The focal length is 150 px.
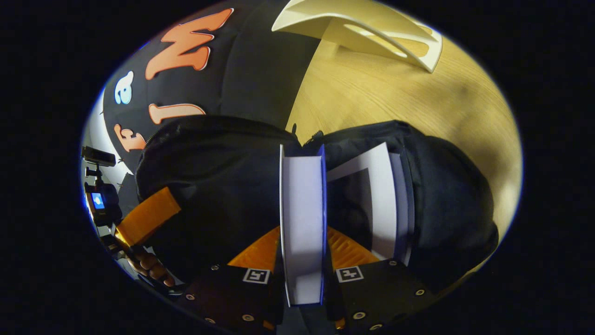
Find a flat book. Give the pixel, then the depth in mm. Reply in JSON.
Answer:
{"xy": [302, 218], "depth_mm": 109}

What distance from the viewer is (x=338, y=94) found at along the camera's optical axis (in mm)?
272

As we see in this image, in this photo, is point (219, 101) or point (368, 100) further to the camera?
point (219, 101)

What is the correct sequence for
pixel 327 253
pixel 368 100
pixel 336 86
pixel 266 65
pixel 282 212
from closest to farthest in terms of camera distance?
1. pixel 327 253
2. pixel 282 212
3. pixel 368 100
4. pixel 336 86
5. pixel 266 65

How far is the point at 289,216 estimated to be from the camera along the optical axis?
10.9 centimetres

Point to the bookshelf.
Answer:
(372,28)

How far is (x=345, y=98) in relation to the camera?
0.252 metres

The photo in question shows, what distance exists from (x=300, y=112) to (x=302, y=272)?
20.78 inches

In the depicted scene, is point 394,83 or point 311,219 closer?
point 311,219

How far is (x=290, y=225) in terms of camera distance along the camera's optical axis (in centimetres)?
10.7

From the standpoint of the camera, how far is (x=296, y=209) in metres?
0.111

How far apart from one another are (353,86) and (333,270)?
0.985 feet

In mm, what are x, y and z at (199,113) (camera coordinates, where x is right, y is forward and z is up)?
(-420, 485, 277)

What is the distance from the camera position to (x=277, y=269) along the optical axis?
7.1cm

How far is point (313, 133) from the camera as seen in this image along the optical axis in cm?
40.2

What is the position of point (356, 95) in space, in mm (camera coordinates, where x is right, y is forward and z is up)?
(103, 217, 152)

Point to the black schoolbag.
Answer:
(223, 186)

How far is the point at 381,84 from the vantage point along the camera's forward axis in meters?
0.159

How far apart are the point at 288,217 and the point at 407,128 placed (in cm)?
16.0

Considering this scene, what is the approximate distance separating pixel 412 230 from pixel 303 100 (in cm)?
52.2
